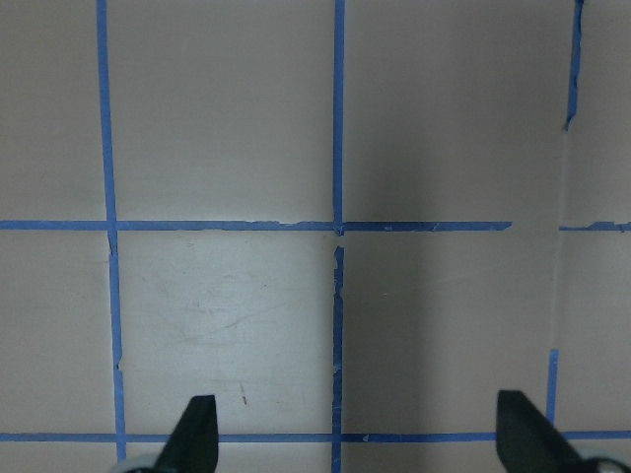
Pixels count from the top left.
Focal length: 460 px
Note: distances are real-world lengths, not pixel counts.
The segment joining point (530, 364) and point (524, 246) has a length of 0.134 metres.
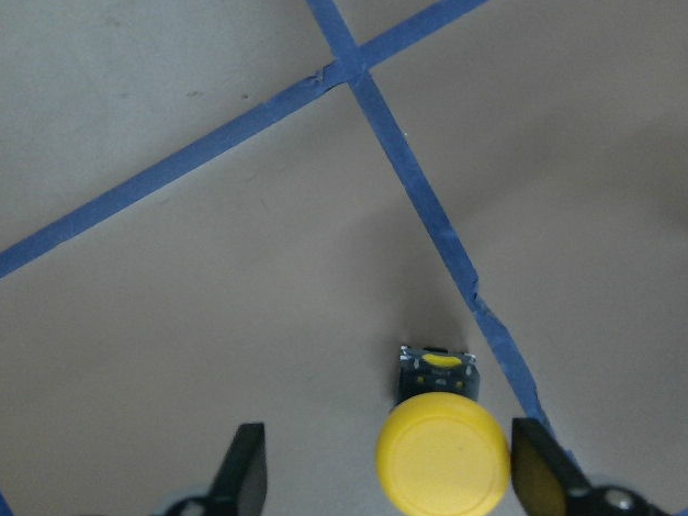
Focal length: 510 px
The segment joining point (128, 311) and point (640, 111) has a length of 0.231 metres.
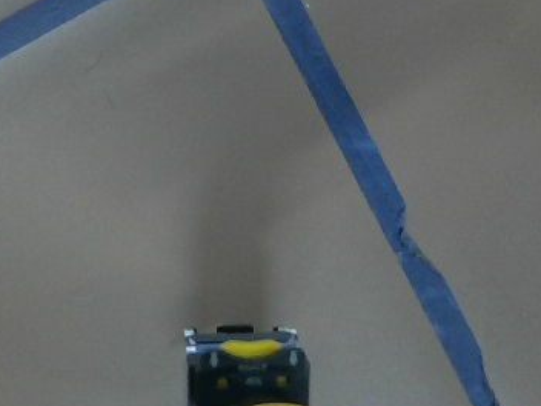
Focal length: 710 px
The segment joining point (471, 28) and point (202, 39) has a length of 0.080 metres.
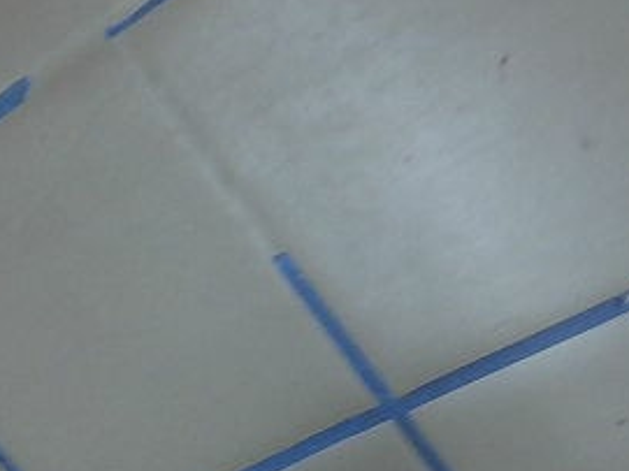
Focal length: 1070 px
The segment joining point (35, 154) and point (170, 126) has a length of 0.079 metres.
